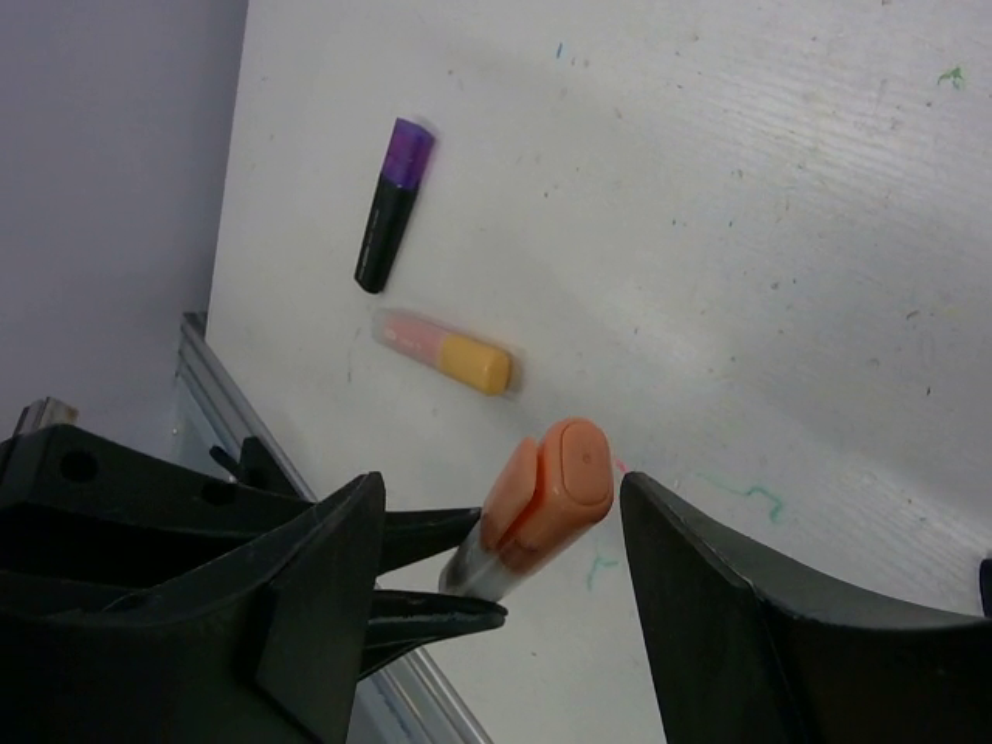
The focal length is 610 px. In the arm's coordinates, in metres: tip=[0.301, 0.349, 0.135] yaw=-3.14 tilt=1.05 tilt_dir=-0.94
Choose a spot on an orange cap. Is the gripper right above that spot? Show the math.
Orange cap: at (551, 496)
Spot straight below the gripper: (731, 407)
Offset right in the picture ≈ 0.028 m, ignoring height (the point only appears left of the landing spot because of the viewpoint)
Offset up in the picture ≈ -0.003 m
Picture right, in the arm's axes = (cos(yaw), sin(yaw)) = (cos(-3.14), sin(-3.14)) = (-1.000, -0.002)
Picture up, in the arm's axes = (-sin(yaw), cos(yaw)) = (0.002, -1.000)
Move = offset right × picture right + offset up × picture up = 0.028 × (-1.000, -0.002) + (-0.003) × (0.002, -1.000) = (-0.028, 0.003) m
Goal = tip + move = (0.301, 0.349) + (-0.028, 0.003) = (0.273, 0.352) m
Length of the move = √((-0.028)² + 0.003²) = 0.028 m
Lined up (within 0.02 m)? 0.028 ≥ 0.02, so no
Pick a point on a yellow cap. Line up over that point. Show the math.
Yellow cap: at (447, 351)
Spot straight below the gripper: (731, 407)
Offset right in the picture ≈ -0.150 m
Offset up in the picture ≈ 0.017 m
Picture right, in the arm's axes = (cos(yaw), sin(yaw)) = (cos(-3.14), sin(-3.14)) = (-1.000, -0.002)
Picture up, in the arm's axes = (-sin(yaw), cos(yaw)) = (0.002, -1.000)
Move = offset right × picture right + offset up × picture up = -0.150 × (-1.000, -0.002) + 0.017 × (0.002, -1.000) = (0.150, -0.017) m
Goal = tip + move = (0.301, 0.349) + (0.150, -0.017) = (0.451, 0.332) m
Length of the move = √(0.150² + (-0.017)²) = 0.151 m
Lined up to begin with (within 0.02 m)? 0.151 ≥ 0.02, so no
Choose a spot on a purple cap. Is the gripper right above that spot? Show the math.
Purple cap: at (408, 152)
Spot straight below the gripper: (731, 407)
Offset right in the picture ≈ -0.184 m
Offset up in the picture ≈ 0.127 m
Picture right, in the arm's axes = (cos(yaw), sin(yaw)) = (cos(-3.14), sin(-3.14)) = (-1.000, -0.002)
Picture up, in the arm's axes = (-sin(yaw), cos(yaw)) = (0.002, -1.000)
Move = offset right × picture right + offset up × picture up = -0.184 × (-1.000, -0.002) + 0.127 × (0.002, -1.000) = (0.184, -0.127) m
Goal = tip + move = (0.301, 0.349) + (0.184, -0.127) = (0.485, 0.222) m
Length of the move = √(0.184² + (-0.127)²) = 0.224 m
Lined up (within 0.02 m)? 0.224 ≥ 0.02, so no
